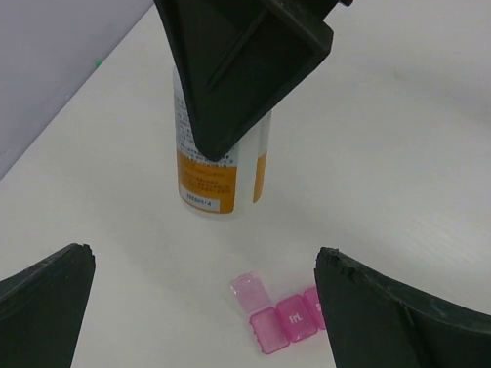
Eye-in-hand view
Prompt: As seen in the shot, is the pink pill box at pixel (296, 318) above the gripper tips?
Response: No.

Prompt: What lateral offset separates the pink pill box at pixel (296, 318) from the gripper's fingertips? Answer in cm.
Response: Right 8.2 centimeters.

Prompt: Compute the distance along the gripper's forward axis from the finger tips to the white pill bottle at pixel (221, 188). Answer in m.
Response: 0.056 meters.

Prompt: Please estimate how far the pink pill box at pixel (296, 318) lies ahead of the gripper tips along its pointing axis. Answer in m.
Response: 0.066 meters.

